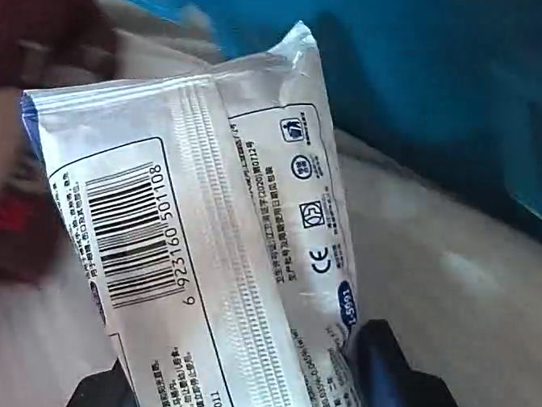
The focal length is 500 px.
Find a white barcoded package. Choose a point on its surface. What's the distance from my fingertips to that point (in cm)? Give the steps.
Where the fingertips would meet: pixel (267, 335), depth ≈ 12.9 cm
White barcoded package: pixel (198, 190), depth ≈ 9.9 cm
Ahead = object depth − fingertip depth = 9.9 − 12.9 = -3.0 cm
Right of the fingertips ≈ -1.4 cm
Down from the fingertips ≈ -3.8 cm
Total distance = √(ahead² + right² + down²) = √((-3.0)² + (-1.4)² + (-3.8)²) = 5.0 cm
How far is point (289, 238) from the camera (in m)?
0.100
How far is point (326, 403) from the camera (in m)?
0.096
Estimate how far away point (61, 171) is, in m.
0.104
